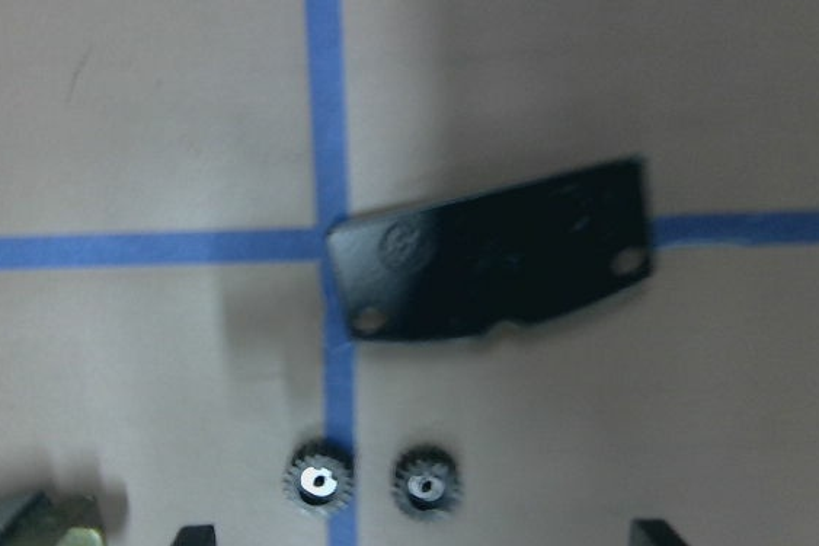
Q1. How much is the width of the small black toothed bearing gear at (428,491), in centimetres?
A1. about 2 cm

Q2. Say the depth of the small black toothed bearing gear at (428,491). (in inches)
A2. about 8 in

